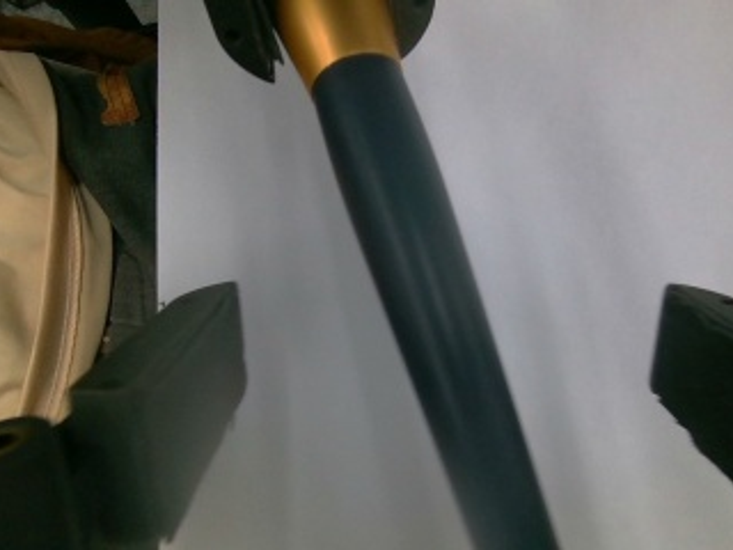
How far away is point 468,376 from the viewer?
0.252ft

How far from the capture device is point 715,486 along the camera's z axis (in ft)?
0.464

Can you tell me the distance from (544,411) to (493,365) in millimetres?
91

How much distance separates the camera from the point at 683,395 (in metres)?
0.082

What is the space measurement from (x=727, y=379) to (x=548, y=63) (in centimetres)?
13.6

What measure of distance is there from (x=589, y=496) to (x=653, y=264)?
0.076 m

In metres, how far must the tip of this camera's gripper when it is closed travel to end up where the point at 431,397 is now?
0.035

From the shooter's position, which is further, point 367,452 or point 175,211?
point 175,211

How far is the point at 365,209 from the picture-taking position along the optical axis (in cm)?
8.1

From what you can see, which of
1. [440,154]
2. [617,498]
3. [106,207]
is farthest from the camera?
[106,207]

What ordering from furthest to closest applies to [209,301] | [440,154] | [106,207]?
[106,207], [440,154], [209,301]

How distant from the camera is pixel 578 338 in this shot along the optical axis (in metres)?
0.157

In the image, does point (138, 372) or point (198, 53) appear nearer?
point (138, 372)

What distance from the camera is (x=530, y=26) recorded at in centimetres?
17.5

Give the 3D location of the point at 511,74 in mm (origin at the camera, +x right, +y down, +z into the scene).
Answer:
(52, -72, 174)

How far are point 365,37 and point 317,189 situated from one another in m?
0.100

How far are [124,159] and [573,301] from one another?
24.6 centimetres

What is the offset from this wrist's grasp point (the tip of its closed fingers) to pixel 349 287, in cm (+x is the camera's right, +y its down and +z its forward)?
(-2.3, -0.4, 6.5)

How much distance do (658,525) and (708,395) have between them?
95 mm

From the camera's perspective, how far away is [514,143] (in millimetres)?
170

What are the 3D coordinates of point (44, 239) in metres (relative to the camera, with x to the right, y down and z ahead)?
(-0.157, -0.017, 0.254)

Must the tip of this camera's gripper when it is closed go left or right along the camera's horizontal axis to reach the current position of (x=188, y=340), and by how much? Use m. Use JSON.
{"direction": "left", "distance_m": 0.044}

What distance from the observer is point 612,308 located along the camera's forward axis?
155 millimetres

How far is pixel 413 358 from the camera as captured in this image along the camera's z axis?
0.263 feet

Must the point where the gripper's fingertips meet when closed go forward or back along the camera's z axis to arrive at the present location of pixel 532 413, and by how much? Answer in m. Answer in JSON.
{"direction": "forward", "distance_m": 0.045}

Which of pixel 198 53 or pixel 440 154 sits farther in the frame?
pixel 198 53

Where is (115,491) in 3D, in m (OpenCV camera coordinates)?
(-0.031, 0.027, 0.064)
